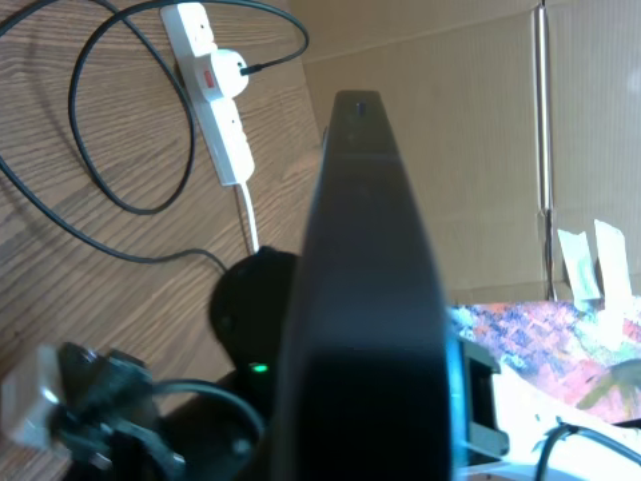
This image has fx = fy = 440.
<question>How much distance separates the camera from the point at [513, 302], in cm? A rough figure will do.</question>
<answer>100cm</answer>
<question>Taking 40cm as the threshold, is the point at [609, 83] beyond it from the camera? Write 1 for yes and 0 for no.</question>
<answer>1</answer>
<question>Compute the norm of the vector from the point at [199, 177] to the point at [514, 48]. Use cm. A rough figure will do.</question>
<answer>63cm</answer>
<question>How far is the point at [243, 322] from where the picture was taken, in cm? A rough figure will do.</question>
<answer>20cm</answer>
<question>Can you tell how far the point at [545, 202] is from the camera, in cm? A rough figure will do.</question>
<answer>88cm</answer>
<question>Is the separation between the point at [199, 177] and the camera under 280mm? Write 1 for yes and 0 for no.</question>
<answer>0</answer>
